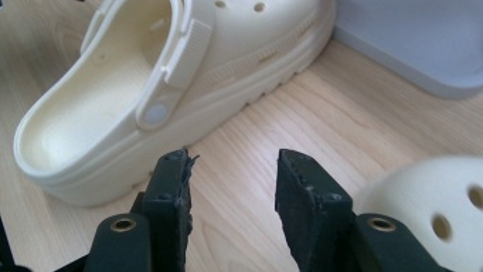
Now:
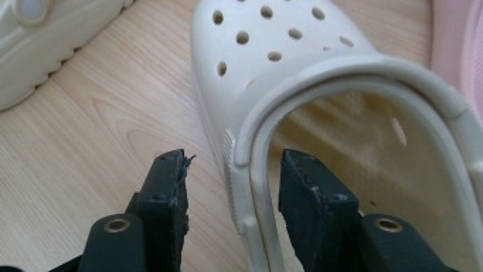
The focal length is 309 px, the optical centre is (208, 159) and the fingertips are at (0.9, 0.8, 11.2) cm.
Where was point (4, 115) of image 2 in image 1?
[93, 210]
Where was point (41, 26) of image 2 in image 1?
[159, 129]
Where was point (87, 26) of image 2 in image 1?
[203, 124]
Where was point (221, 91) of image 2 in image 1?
out of view
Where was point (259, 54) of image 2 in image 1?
out of view
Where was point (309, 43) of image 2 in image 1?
out of view
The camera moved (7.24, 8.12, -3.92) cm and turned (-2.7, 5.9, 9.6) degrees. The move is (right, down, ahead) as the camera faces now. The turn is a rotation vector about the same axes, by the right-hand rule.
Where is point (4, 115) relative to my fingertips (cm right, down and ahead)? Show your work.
Same point in image 1: (93, 210)
Lens distortion: small
With the camera's turn undone = (93, 210) rotated by (2.7, -5.9, -9.6) degrees = (66, 219)
Disparity in y = 219 - 115 = 104 px
Pixels from centre = 219 - 159 = 60 px
Depth = (focal length * move down - pixels from centre * move ahead) / disparity = (309 * 8.12 - 60 * (-3.92)) / 104 = (2509.08 - (-235.2)) / 104 = 2744.28 / 104 = 26.4 cm
Right of the camera = (x - centre x) * depth / focal length = (4 - 208) * 26.4 / 309 = -17.4 cm
Down from the camera = (y - centre y) * depth / focal length = (115 - 159) * 26.4 / 309 = -3.8 cm
From the fingertips = (right, down, depth) - fingertips = (-17.4, -3.8, 26.4) - (0.9, 0.8, 11.2) = (-18.3, -4.6, 15.2) cm
Is that point where the fingertips would close? no
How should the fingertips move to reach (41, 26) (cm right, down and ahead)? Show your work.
Same point in image 1: (159, 129)
Lens distortion: small
With the camera's turn undone = (159, 129) rotated by (2.7, -5.9, -9.6) degrees = (120, 125)
Disparity in y = 125 - 26 = 99 px
Pixels from centre = 125 - 159 = -34 px
Depth = (focal length * move down - pixels from centre * move ahead) / disparity = (309 * 8.12 - (-34) * (-3.92)) / 99 = (2509.08 - 133.28) / 99 = 2375.8 / 99 = 24.0 cm
Right of the camera ~ -13.1 cm
Down from the camera ~ -10.5 cm
From the fingertips = (right, down, depth) - fingertips = (-13.1, -10.5, 24.0) - (0.9, 0.8, 11.2) = (-14.0, -11.3, 12.8) cm
Is that point where the fingertips would close? no
